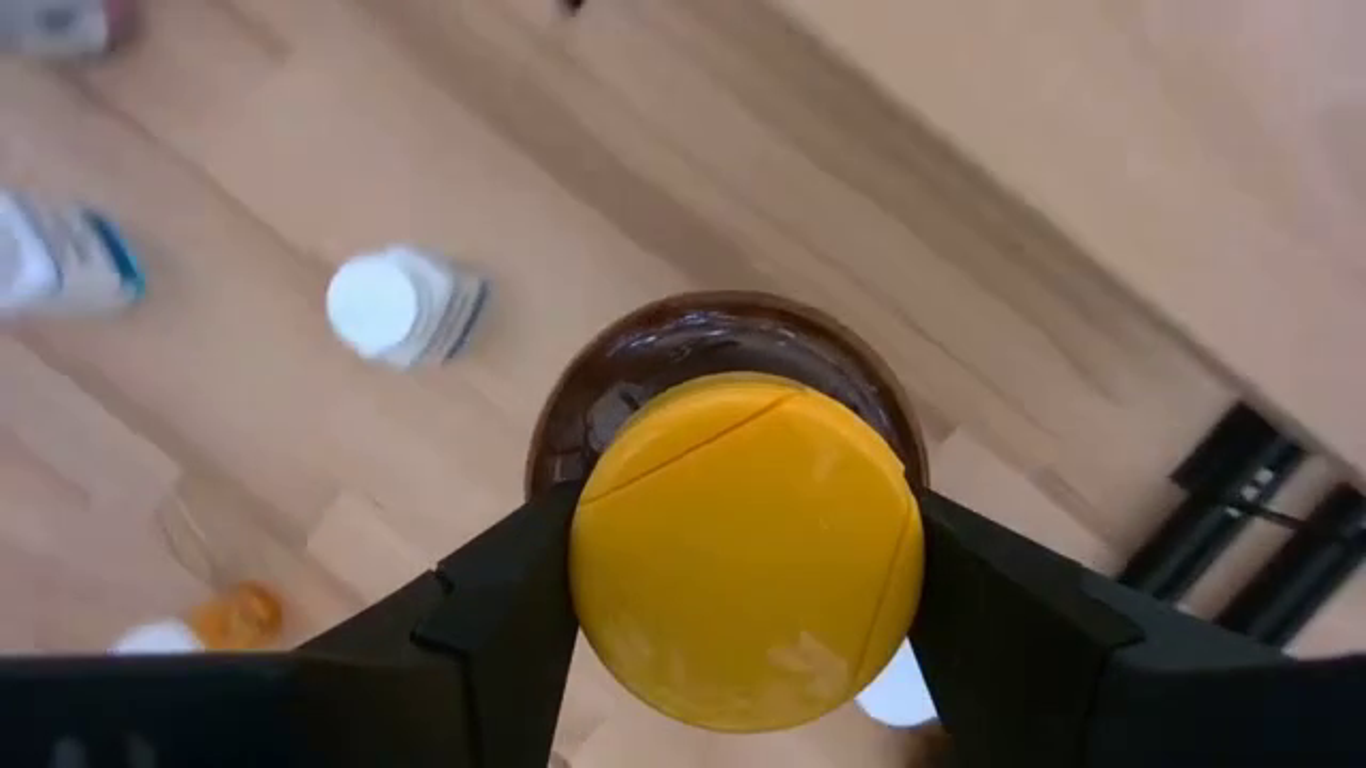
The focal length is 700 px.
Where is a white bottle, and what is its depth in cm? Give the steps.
Position in the image: (406, 301)
Edge pixels: (373, 359), (427, 253)
Size in pixels = √((427 − 373)² + (359 − 253)²) = 119 px
Actual size ≈ 5.2 cm
Distance = focal length × actual size / size in pixels = 700 × 5.2 / 119 = 30.6 cm
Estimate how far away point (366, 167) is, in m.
0.365
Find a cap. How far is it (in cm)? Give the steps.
Position in the image: (748, 540)
Edge pixels: (655, 705), (840, 405)
Size in pixels = √((840 − 655)² + (705 − 405)²) = 352 px
Actual size ≈ 4.5 cm
Distance = focal length × actual size / size in pixels = 700 × 4.5 / 352 = 8.9 cm
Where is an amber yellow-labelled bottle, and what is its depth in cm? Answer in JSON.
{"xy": [235, 621], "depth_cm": 36.1}
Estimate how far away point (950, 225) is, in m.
0.356
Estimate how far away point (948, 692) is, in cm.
8.6
